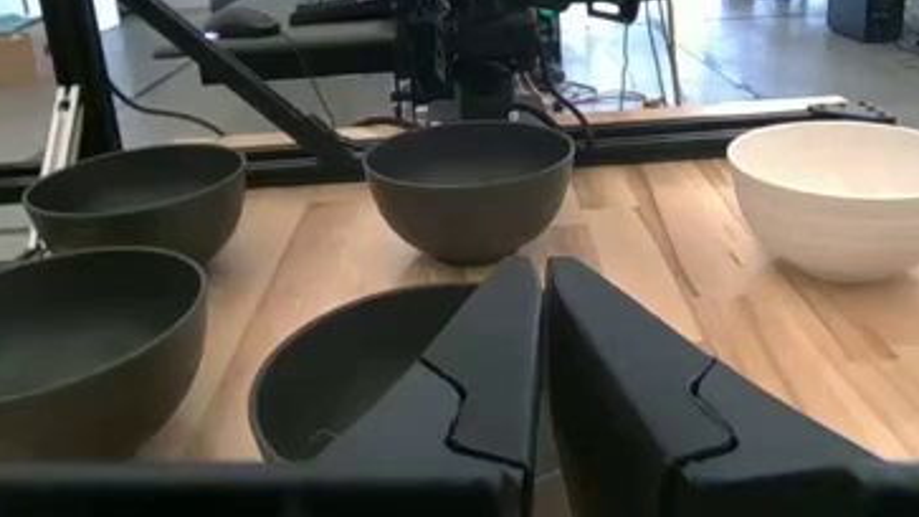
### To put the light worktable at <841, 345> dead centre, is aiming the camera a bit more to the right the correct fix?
Yes

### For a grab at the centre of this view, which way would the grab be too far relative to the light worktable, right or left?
Left

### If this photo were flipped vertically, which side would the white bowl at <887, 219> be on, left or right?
Right

